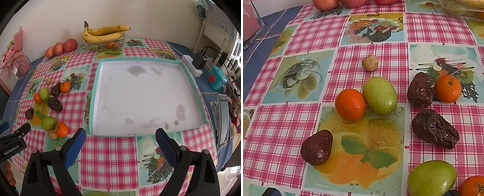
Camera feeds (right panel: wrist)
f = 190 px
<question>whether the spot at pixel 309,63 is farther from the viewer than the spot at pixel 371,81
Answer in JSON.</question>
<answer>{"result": true}</answer>
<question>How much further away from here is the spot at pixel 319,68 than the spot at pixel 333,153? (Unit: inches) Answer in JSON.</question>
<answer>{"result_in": 3.9}</answer>
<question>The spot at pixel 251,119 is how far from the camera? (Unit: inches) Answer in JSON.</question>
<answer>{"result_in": 11.3}</answer>
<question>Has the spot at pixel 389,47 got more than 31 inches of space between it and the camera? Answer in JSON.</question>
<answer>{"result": false}</answer>
